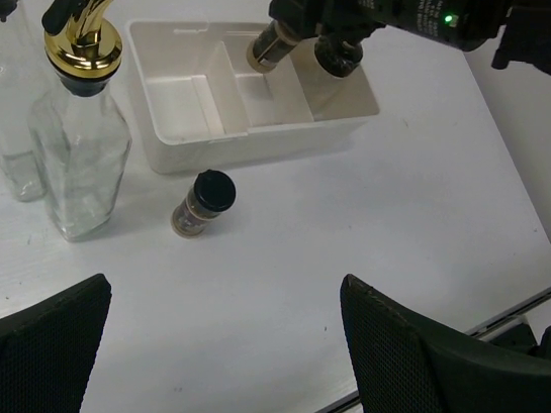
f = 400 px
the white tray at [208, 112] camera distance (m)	0.505
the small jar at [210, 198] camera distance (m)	0.361
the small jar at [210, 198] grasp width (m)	0.037
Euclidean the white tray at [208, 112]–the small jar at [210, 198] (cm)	18.9
